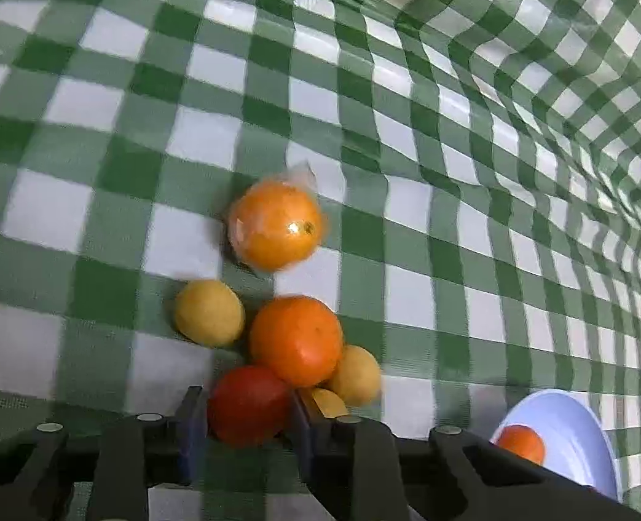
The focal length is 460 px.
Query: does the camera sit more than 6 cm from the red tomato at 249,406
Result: yes
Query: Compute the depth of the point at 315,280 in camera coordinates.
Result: 21.9 cm
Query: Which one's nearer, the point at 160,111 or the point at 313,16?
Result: the point at 160,111
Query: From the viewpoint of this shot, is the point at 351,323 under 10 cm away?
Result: no
